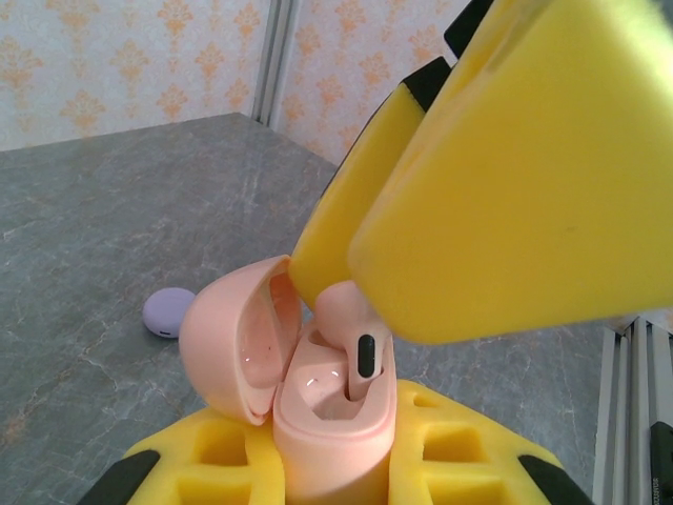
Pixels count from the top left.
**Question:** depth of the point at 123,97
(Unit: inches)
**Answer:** About 23.2in from the camera.

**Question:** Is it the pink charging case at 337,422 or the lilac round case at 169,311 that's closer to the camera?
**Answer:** The pink charging case, by the look of it.

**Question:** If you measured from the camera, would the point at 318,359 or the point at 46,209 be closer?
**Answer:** The nearer one is the point at 318,359.

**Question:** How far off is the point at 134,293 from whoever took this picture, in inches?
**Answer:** Roughly 14.8in.

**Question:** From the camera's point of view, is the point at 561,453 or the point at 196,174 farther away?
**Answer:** The point at 196,174 is deeper.

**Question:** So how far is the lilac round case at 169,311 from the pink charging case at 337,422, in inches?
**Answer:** Just about 12.5in.

